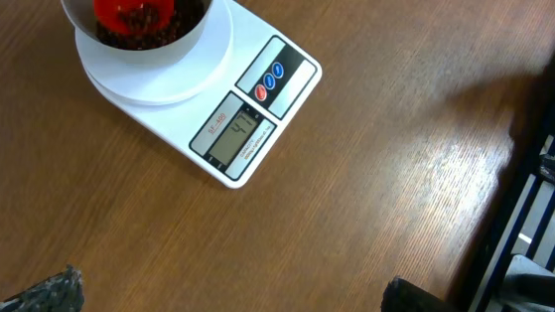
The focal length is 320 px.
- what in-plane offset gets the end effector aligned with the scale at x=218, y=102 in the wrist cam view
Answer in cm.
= 1.7 left, 0.4 up
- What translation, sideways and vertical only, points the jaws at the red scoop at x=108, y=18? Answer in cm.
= 10.1 left, 7.5 up
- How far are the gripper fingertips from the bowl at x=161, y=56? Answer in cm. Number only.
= 21.4
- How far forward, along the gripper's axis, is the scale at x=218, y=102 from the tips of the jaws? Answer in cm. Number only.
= 23.0
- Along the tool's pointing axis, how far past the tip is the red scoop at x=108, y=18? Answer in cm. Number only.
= 21.0
